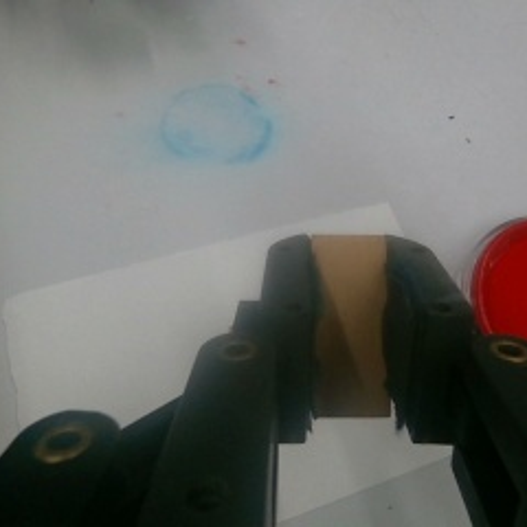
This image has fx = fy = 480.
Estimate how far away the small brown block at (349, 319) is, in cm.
9.9
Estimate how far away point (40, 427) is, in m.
0.061
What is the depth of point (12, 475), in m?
0.054
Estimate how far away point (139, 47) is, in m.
0.227
